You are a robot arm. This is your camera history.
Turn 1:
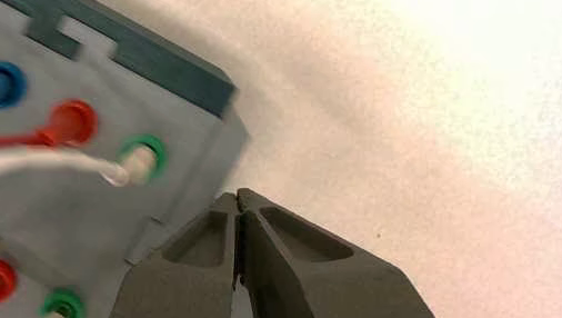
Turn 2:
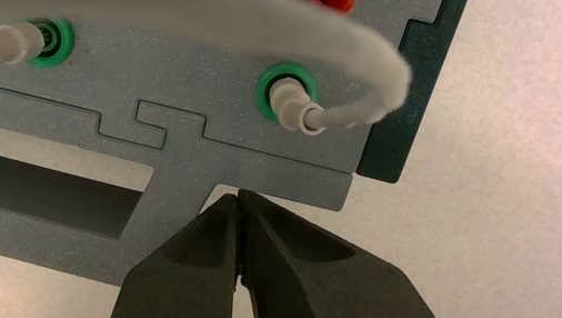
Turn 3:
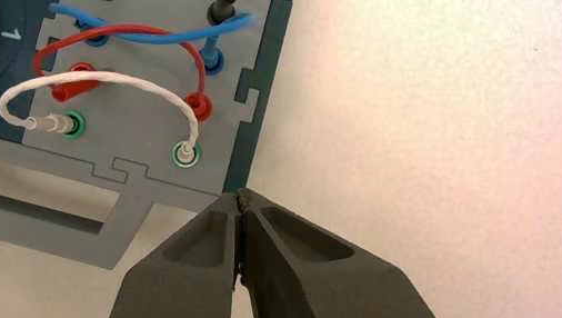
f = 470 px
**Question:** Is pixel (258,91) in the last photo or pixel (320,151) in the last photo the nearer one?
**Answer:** pixel (258,91) in the last photo

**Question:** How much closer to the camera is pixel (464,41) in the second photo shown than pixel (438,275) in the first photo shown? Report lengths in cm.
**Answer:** 6.8cm

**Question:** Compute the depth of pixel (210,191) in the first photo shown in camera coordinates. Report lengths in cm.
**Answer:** 17.3cm

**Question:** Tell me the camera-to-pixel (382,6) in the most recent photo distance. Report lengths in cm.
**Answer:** 31.8cm

